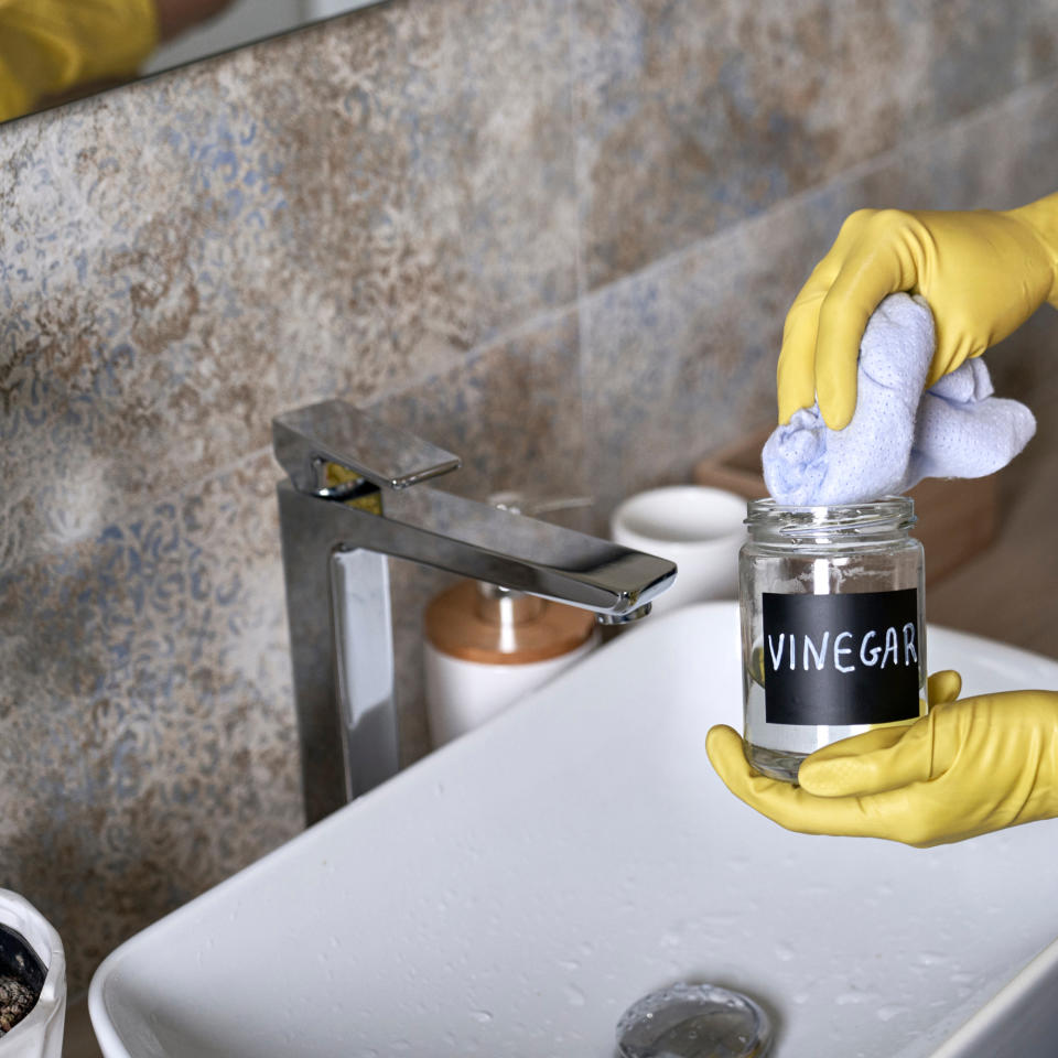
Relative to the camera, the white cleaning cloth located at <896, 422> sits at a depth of 92.6 cm.
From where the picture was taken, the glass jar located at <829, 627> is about 93.0 cm away.
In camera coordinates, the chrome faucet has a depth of 110.8 cm.
